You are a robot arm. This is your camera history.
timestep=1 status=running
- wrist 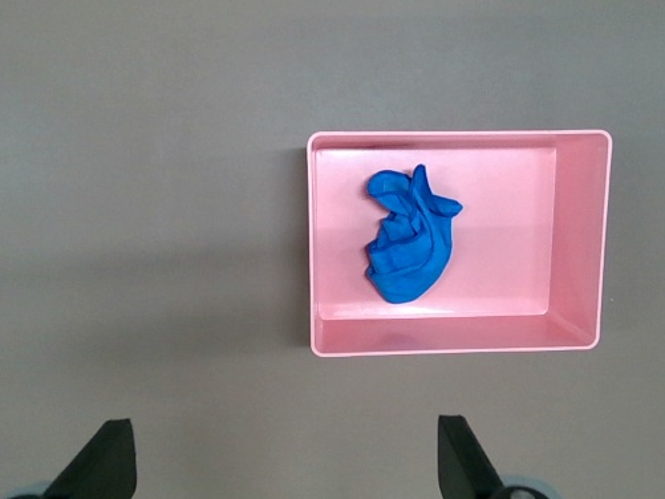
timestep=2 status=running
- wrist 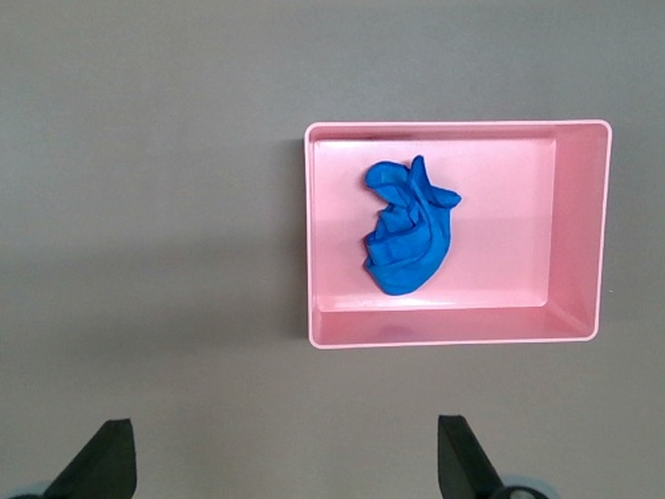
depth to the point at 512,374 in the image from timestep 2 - 0.683 m
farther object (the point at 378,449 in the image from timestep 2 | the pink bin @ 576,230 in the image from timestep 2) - The point at 378,449 in the image from timestep 2
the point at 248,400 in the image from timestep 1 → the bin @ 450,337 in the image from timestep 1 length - 0.272 m
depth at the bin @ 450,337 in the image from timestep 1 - 0.606 m
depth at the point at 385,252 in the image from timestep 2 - 0.613 m
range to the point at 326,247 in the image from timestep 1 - 0.641 m
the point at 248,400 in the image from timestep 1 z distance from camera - 0.670 m
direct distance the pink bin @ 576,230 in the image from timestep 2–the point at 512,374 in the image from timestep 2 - 0.212 m
